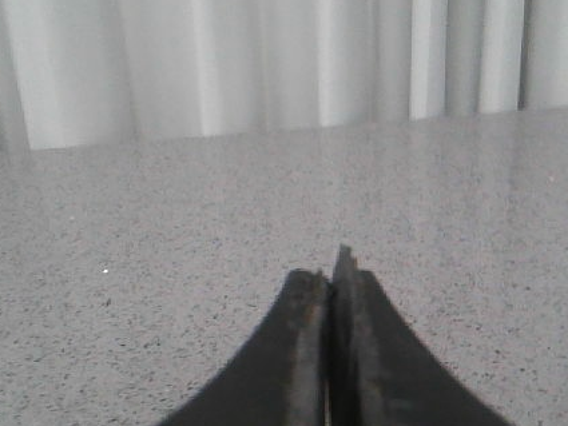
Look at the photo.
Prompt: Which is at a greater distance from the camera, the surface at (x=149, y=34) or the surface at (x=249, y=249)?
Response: The surface at (x=149, y=34).

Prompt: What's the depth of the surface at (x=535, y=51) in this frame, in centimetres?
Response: Roughly 75.9 cm.

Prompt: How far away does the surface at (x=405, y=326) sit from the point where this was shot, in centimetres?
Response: Roughly 9.8 cm.

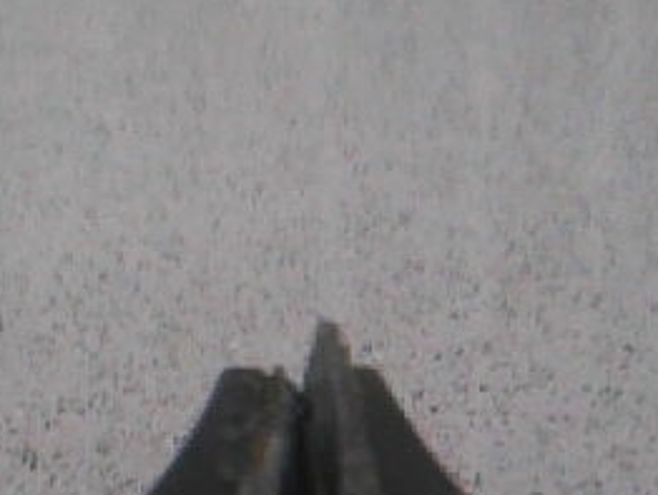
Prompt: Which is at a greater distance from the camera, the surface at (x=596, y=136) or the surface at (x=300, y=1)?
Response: The surface at (x=300, y=1).

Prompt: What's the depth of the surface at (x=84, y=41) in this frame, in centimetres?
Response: Roughly 55.9 cm.

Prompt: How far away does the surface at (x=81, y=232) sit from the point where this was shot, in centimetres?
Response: Roughly 43.0 cm.

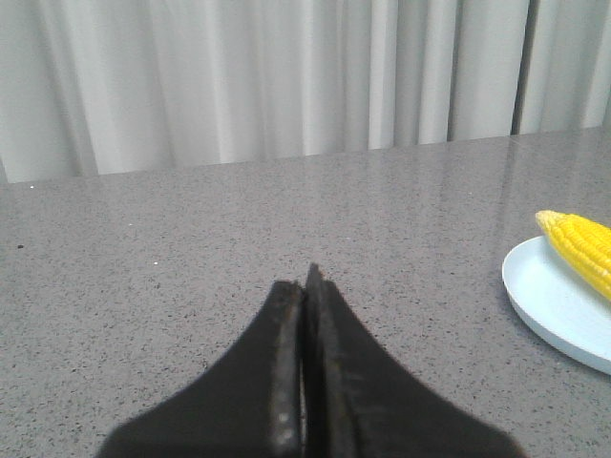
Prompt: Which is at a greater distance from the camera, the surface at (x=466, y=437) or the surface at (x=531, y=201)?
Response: The surface at (x=531, y=201).

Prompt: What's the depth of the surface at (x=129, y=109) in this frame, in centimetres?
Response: Roughly 68.2 cm.

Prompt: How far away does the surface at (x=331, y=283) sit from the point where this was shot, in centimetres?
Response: Roughly 11.6 cm.

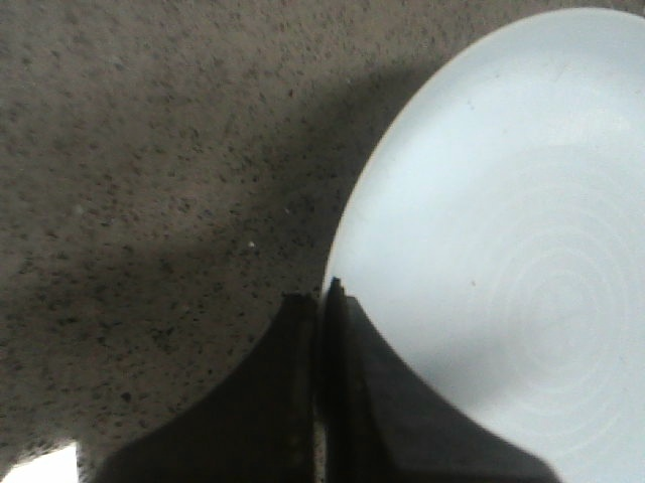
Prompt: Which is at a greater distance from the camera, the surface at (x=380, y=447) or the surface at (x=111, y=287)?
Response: The surface at (x=111, y=287).

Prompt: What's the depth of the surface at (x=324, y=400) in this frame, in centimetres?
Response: Roughly 10.5 cm.

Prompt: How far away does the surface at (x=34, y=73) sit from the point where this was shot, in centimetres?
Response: Roughly 18.2 cm.

